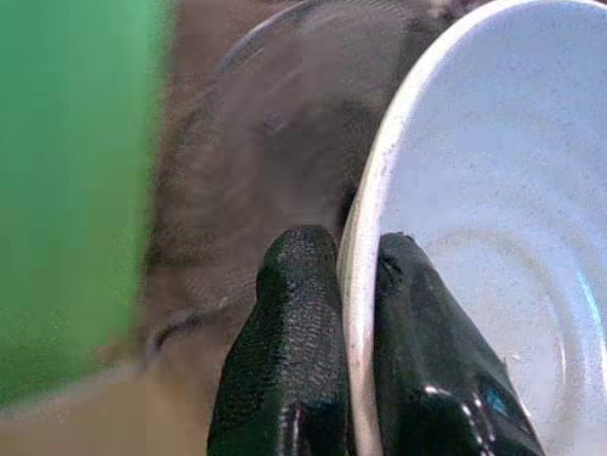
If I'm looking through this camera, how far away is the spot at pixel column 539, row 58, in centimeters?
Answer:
11.9 cm
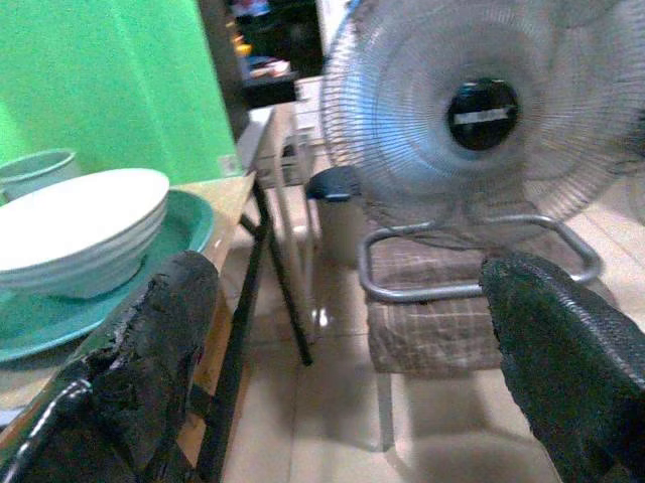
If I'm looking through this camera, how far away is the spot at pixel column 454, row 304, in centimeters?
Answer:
64.6 cm
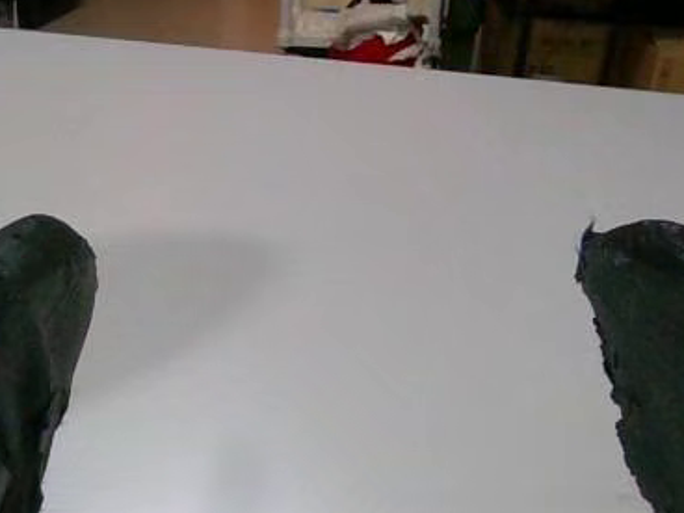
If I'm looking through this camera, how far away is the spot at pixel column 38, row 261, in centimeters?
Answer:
8.2 cm
